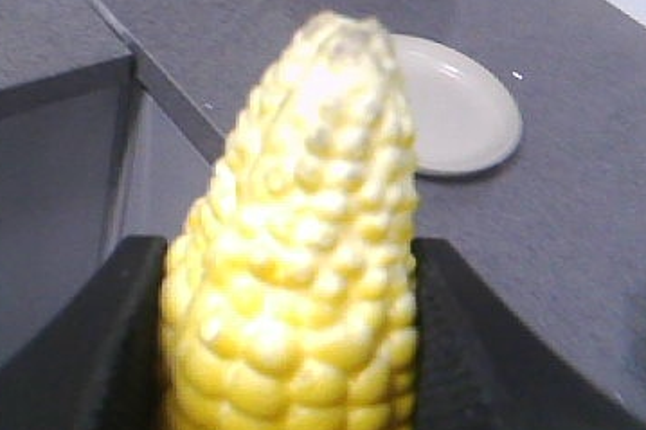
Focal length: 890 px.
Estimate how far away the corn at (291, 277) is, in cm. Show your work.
True span: about 3.0 cm
Edge pixels: (165, 276), (412, 279)
Apparent span = sqrt((412 - 165)^2 + (279 - 276)^2) = 247 px
Distance = focal length * true span / apparent span = 890 * 3.0 / 247 = 10.8 cm
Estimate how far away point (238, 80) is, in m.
0.866
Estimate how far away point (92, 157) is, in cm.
97.8
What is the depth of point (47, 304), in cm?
111.7
